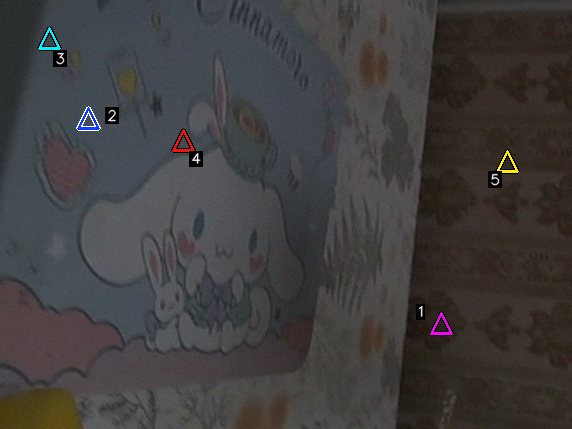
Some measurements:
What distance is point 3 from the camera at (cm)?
About 14.1 centimeters.

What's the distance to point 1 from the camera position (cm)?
About 75.1 centimeters.

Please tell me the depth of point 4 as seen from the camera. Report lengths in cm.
About 18.8 centimeters.

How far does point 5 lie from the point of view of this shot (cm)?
About 75.0 centimeters.

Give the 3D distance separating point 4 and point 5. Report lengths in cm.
About 63.1 centimeters.

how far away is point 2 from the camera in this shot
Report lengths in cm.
About 15.4 centimeters.

